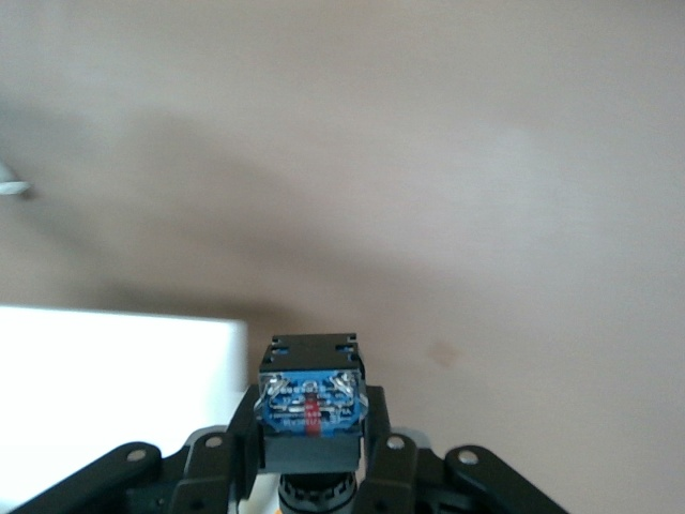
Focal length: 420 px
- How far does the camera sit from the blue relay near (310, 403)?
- 13 centimetres
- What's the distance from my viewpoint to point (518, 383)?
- 45 centimetres
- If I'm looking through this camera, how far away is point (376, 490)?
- 9 centimetres
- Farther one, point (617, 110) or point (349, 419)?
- point (617, 110)
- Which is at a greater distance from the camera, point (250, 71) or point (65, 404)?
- point (250, 71)
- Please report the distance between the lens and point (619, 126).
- 41 centimetres
